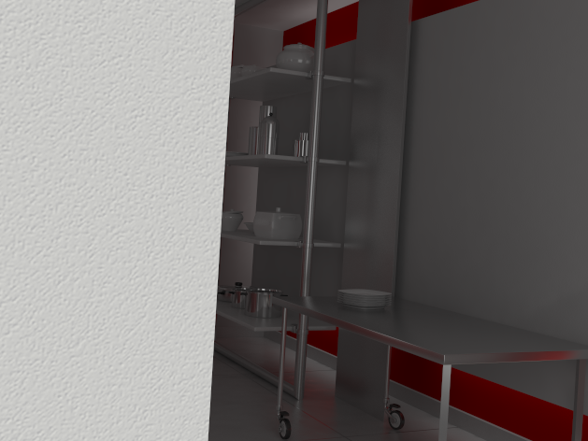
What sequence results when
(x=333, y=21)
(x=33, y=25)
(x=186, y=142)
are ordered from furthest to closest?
(x=333, y=21) → (x=186, y=142) → (x=33, y=25)

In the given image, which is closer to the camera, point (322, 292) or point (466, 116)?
point (466, 116)

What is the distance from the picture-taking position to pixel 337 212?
5.28 m

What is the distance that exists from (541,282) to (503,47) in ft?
3.66

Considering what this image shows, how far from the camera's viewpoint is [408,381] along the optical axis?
16.3 ft

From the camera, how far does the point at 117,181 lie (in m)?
0.77

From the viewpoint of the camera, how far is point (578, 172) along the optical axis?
10.8ft

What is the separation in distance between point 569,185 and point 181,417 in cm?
283

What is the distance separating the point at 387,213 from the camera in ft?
14.9

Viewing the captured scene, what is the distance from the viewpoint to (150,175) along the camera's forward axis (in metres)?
0.78

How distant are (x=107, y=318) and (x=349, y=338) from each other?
420 cm

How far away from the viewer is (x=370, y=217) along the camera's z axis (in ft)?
15.5

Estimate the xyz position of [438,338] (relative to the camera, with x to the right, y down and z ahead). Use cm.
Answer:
(55, 45, 312)

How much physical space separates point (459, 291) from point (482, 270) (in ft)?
0.71

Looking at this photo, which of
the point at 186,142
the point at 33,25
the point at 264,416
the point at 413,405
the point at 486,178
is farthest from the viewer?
the point at 413,405

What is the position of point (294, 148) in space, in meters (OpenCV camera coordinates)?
(0.01, -0.45, 5.11)

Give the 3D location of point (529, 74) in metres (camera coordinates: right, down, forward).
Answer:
(1.04, -0.65, 3.59)

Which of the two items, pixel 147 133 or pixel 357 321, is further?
pixel 357 321

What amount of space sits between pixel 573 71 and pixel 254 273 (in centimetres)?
368

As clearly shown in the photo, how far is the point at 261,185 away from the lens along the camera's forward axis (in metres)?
6.52

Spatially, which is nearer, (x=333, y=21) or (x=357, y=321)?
(x=357, y=321)

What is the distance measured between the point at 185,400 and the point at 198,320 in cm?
8

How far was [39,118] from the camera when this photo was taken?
0.74m
